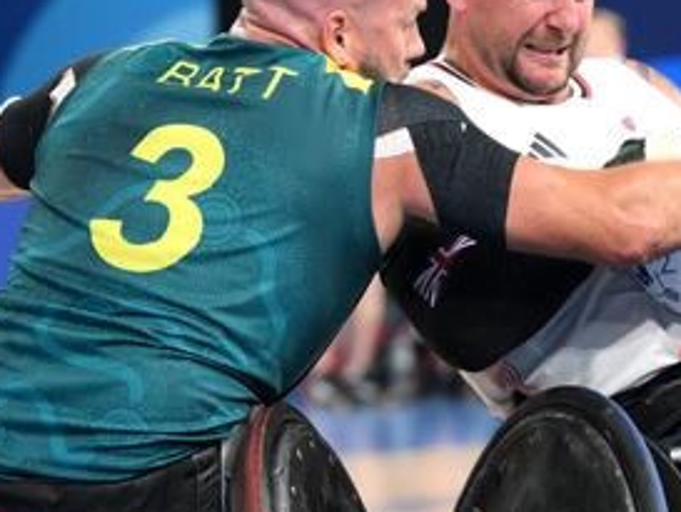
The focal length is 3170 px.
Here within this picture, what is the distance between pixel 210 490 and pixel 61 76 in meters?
0.82

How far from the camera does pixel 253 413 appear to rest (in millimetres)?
4254

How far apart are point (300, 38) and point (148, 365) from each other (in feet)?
1.84

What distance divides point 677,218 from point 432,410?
12.7m

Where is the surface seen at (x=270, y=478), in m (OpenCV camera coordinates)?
(-0.09, 0.29, 4.11)

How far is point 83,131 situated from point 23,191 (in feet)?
1.18

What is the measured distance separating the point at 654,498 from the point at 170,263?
751mm

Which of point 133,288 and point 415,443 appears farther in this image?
point 415,443

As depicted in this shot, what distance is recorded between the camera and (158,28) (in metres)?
22.8

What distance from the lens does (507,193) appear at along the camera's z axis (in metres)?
4.28

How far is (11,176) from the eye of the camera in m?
4.80

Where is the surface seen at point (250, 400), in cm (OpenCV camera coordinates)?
(-12, 20, 438)

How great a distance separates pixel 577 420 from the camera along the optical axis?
14.2 feet

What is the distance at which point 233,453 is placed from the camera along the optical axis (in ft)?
13.9

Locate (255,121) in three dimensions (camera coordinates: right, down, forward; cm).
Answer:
(-12, -19, 439)

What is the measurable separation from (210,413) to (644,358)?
737 mm

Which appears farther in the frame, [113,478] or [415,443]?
[415,443]

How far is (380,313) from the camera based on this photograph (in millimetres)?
17299

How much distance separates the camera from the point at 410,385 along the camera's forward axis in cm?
1845

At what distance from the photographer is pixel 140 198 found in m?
4.41
